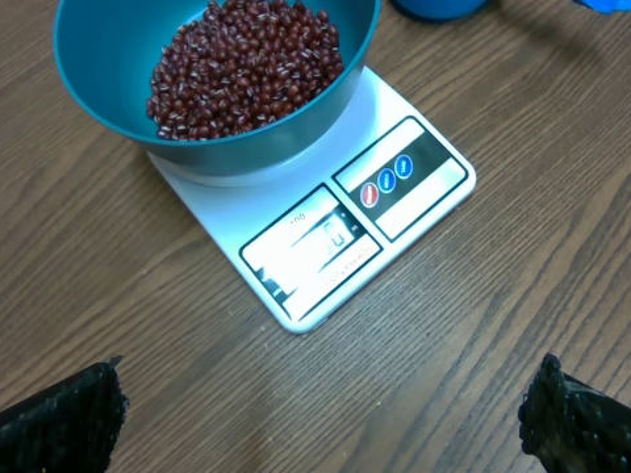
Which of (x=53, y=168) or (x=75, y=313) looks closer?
(x=75, y=313)

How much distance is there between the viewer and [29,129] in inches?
13.04

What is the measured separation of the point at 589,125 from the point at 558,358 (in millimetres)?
158

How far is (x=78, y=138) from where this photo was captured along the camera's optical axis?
0.322m

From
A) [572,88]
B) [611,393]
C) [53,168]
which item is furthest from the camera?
[53,168]

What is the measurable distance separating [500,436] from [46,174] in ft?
1.128

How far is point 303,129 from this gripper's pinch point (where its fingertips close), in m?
0.141

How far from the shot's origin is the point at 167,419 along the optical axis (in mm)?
246

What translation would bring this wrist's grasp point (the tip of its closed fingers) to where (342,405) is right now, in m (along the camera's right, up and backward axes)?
(0.013, -0.061, -0.143)

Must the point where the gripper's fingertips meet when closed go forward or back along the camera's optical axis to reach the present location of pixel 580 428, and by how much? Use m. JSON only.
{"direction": "back", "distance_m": 0.018}

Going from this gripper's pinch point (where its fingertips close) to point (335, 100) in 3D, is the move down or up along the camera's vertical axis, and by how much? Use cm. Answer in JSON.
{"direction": "up", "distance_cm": 9.9}

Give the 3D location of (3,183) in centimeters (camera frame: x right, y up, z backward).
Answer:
(-22.7, 3.9, -31.7)

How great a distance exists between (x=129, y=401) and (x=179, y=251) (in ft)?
0.308

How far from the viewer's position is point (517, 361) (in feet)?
0.771

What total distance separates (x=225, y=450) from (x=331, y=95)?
0.645 ft

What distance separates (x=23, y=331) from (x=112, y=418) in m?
0.230

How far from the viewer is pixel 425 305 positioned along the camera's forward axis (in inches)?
9.90

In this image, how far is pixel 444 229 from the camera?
0.266 meters

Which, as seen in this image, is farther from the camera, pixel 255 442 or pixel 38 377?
pixel 38 377

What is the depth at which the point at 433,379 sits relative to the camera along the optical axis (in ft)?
0.779

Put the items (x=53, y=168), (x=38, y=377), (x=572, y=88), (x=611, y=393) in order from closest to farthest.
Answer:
(x=611, y=393), (x=38, y=377), (x=572, y=88), (x=53, y=168)

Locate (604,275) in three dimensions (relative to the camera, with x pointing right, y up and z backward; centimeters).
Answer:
(17.2, -2.3, -24.5)

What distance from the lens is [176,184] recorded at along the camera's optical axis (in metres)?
0.278

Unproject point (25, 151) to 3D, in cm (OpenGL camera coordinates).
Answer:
(-21.6, 6.3, -32.4)

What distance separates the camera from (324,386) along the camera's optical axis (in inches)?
9.55

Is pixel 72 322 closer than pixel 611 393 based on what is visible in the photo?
No

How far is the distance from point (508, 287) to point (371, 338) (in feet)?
0.286
